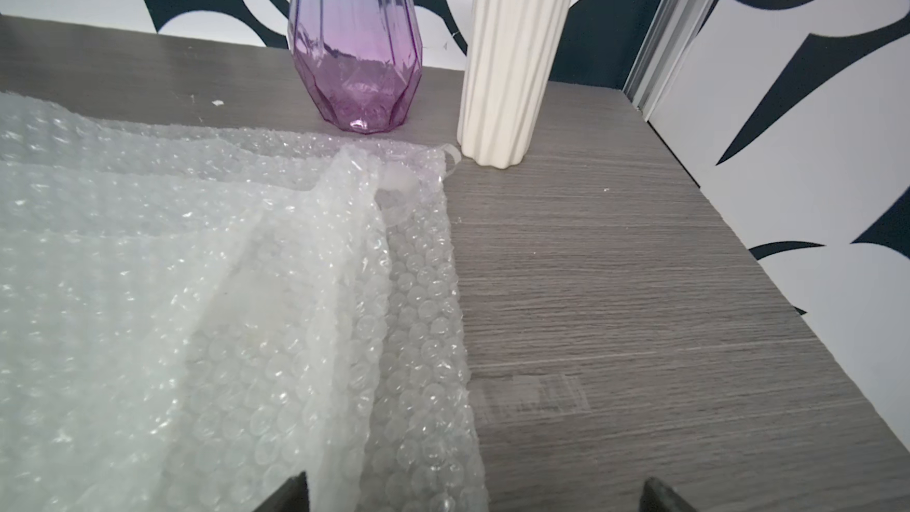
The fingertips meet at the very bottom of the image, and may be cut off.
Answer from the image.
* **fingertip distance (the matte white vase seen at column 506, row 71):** 22.4 centimeters
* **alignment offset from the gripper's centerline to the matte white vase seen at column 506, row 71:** right: 1.4 centimeters and up: 10.7 centimeters
